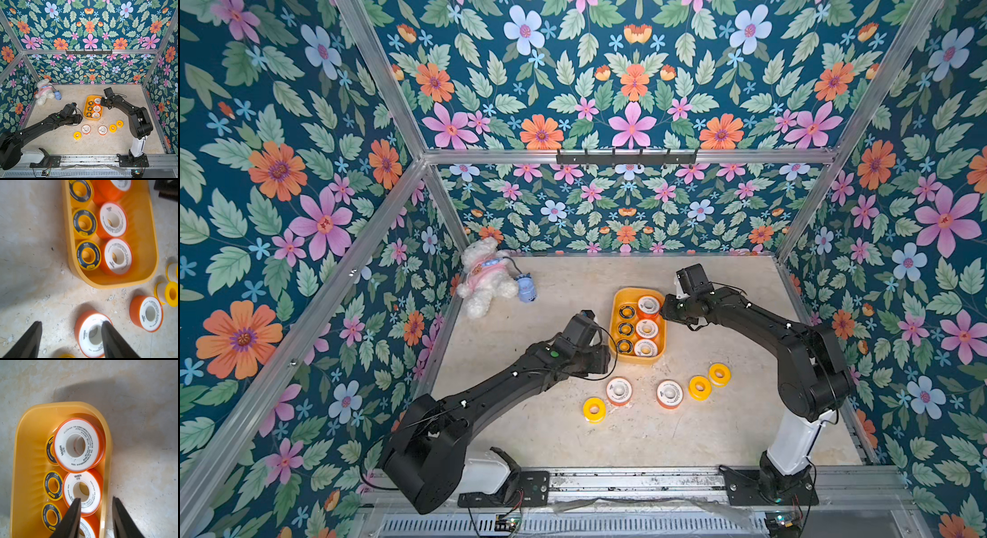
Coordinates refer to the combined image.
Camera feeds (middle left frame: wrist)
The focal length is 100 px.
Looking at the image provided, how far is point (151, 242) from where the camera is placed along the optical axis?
0.202 metres

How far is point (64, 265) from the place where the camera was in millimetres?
188

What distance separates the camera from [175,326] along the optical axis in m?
0.308

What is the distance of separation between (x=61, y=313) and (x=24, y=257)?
116 mm

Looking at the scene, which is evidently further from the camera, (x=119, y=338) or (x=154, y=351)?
(x=154, y=351)

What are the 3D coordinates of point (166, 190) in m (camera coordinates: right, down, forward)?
(0.103, -0.099, 0.153)

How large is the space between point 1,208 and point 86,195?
15.3cm

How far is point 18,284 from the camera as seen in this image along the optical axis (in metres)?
0.150

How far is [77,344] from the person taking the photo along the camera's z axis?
7.27 inches

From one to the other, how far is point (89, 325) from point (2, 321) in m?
0.140

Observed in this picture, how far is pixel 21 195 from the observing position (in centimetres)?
16.6

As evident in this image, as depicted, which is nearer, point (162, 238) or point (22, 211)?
point (22, 211)

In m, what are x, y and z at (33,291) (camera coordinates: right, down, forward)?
(-0.096, 0.036, 0.160)

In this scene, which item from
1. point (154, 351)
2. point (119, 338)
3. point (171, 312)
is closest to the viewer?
point (119, 338)

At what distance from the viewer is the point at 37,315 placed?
6.28 inches

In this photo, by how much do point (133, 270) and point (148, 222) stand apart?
8.9cm

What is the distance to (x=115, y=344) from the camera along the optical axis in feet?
0.235
